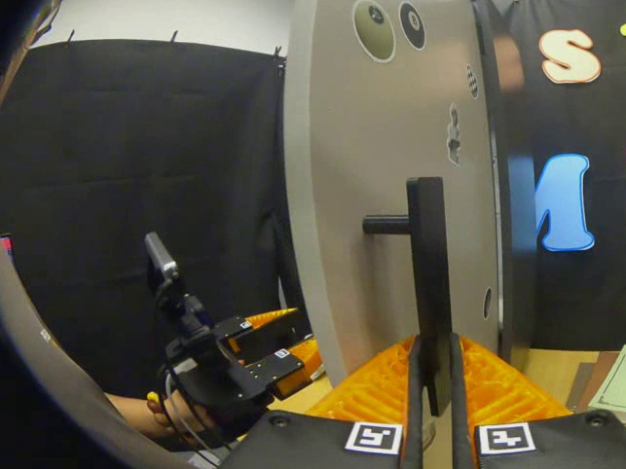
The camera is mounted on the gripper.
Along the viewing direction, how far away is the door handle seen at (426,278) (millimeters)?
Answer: 120 millimetres
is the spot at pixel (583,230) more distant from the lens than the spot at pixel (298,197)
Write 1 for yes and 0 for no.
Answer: 1
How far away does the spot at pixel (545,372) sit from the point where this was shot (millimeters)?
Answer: 555 millimetres
